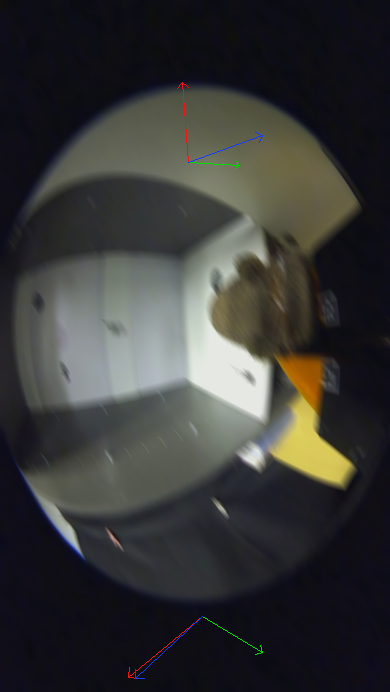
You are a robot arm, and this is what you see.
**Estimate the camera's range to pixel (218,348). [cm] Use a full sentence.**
The image puts pixel (218,348) at a depth of 34.6 centimeters.

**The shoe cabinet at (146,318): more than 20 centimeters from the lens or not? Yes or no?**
yes

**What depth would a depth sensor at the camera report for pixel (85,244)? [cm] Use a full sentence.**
The estimated depth of pixel (85,244) from the camera is 23.6 centimeters.

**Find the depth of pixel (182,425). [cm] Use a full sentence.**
In camera coordinates, pixel (182,425) has a depth of 28.3 centimeters.

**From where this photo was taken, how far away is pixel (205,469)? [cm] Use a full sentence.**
From the lens, pixel (205,469) is about 18.1 centimeters away.

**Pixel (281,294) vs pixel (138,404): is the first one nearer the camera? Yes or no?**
yes

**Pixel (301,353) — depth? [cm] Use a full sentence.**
The z-distance from the camera to pixel (301,353) is 9.5 centimeters.

